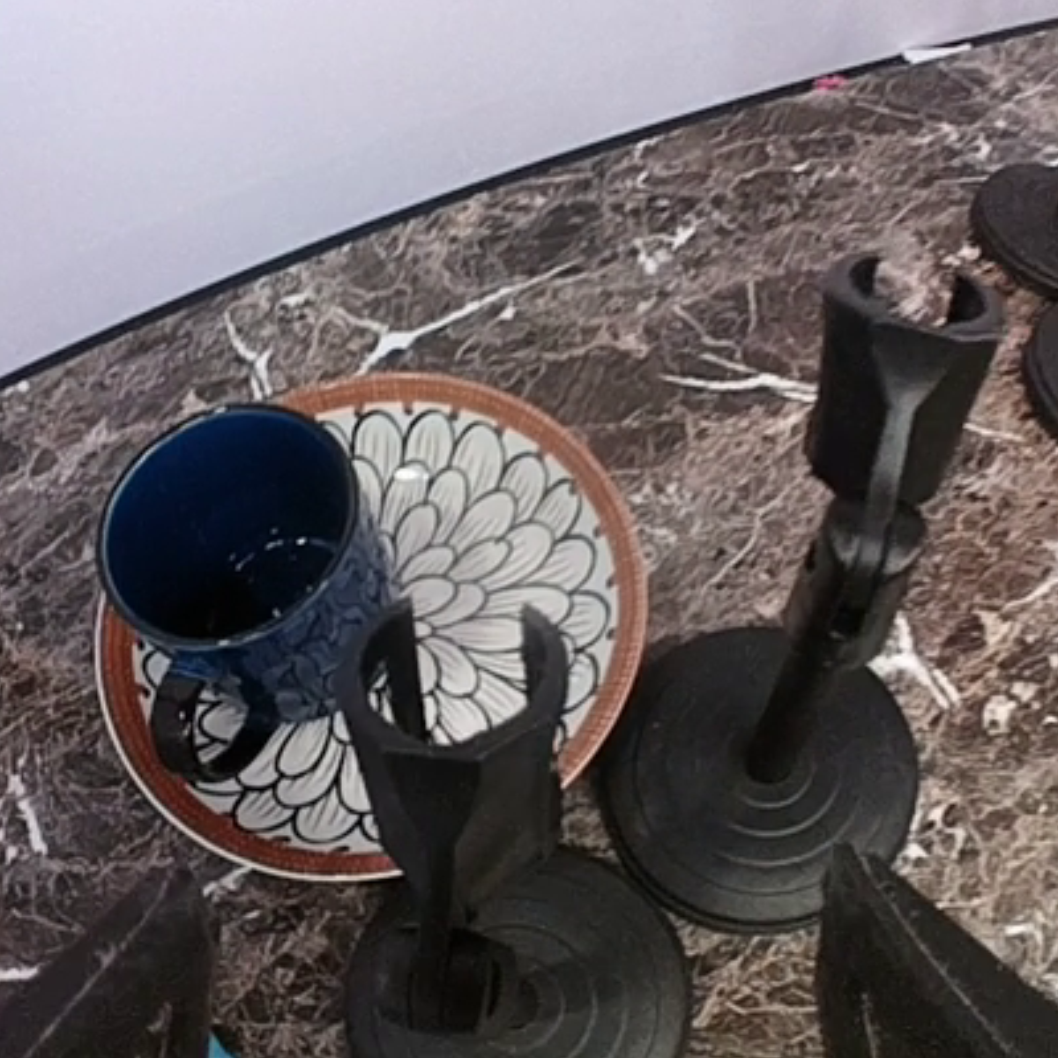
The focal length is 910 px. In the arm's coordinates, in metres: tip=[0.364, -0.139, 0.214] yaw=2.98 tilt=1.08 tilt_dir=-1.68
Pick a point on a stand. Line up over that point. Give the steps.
Stand: at (760, 752)
Where the gripper would land: (574, 992)
Gap right in the image ~ 0.061 m
Gap up in the image ~ 0.068 m
Image right, in the arm's axes = (cos(yaw), sin(yaw)) = (cos(2.98), sin(2.98)) = (-0.987, 0.161)
Image up, in the arm's axes = (-sin(yaw), cos(yaw)) = (-0.161, -0.987)
Move = gap right * image right + gap up * image up = 0.061 * (-0.987, 0.161) + 0.068 * (-0.161, -0.987) = (-0.071, -0.057) m
Target = tip + move = (0.364, -0.139) + (-0.071, -0.057) = (0.293, -0.196) m
Distance to move = sqrt((-0.071)**2 + (-0.057)**2) = 0.091 m
Lined up before the move (within 0.02 m)? 0.091 >= 0.02, so no
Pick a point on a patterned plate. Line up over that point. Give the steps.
Patterned plate: at (501, 514)
Where the gripper would land: (574, 992)
Gap right in the image ~ -0.022 m
Gap up in the image ~ 0.182 m
Image right, in the arm's axes = (cos(yaw), sin(yaw)) = (cos(2.98), sin(2.98)) = (-0.987, 0.161)
Image up, in the arm's axes = (-sin(yaw), cos(yaw)) = (-0.161, -0.987)
Move = gap right * image right + gap up * image up = -0.022 * (-0.987, 0.161) + 0.182 * (-0.161, -0.987) = (-0.008, -0.183) m
Target = tip + move = (0.364, -0.139) + (-0.008, -0.183) = (0.356, -0.322) m
Distance to move = sqrt((-0.008)**2 + (-0.183)**2) = 0.183 m
Lined up before the move (within 0.02 m)? 0.183 >= 0.02, so no
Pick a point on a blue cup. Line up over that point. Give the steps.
Blue cup: at (242, 564)
Where the gripper would land: (574, 992)
Gap right in the image ~ -0.117 m
Gap up in the image ~ 0.150 m
Image right, in the arm's axes = (cos(yaw), sin(yaw)) = (cos(2.98), sin(2.98)) = (-0.987, 0.161)
Image up, in the arm's axes = (-sin(yaw), cos(yaw)) = (-0.161, -0.987)
Move = gap right * image right + gap up * image up = -0.117 * (-0.987, 0.161) + 0.150 * (-0.161, -0.987) = (0.091, -0.167) m
Target = tip + move = (0.364, -0.139) + (0.091, -0.167) = (0.455, -0.306) m
Distance to move = sqrt(0.091**2 + (-0.167)**2) = 0.190 m
Lined up before the move (within 0.02 m)? 0.190 >= 0.02, so no
